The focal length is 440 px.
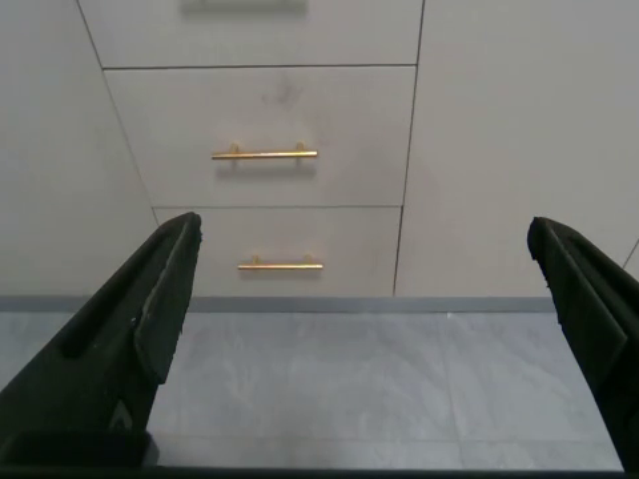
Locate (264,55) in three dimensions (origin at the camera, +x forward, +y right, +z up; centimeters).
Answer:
(56.9, -7.2, 24.1)

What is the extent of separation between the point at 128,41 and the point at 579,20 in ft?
1.886

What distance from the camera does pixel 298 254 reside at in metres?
0.829

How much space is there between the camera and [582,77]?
587 millimetres

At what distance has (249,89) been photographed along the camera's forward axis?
602mm

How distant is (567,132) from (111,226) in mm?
776

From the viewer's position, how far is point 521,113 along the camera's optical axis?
2.051 ft

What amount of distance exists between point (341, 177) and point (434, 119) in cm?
17.0

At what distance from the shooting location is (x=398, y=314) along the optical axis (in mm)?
907

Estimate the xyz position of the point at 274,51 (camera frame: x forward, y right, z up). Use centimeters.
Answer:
(56.6, -5.8, 24.5)

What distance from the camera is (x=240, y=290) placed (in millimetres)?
913

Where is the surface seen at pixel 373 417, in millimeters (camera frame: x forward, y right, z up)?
(780, 97, -319)

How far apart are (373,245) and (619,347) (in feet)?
2.395

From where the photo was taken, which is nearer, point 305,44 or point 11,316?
point 305,44

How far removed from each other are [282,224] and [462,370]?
1.430 ft

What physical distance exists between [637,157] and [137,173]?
2.629ft

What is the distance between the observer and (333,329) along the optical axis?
2.916ft

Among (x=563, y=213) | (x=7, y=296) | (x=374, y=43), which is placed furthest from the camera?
(x=7, y=296)

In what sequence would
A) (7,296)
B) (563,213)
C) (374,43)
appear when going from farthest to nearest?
(7,296)
(563,213)
(374,43)

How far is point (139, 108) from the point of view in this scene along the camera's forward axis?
624mm

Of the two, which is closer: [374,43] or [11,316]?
[374,43]

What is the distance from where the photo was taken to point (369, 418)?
779 millimetres

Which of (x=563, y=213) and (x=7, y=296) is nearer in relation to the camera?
(x=563, y=213)
